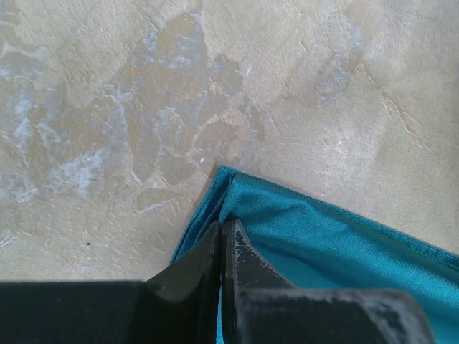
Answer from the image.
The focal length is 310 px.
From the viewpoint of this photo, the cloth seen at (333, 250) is 0.16 metres away.
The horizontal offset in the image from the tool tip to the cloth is 0.06 metres right.
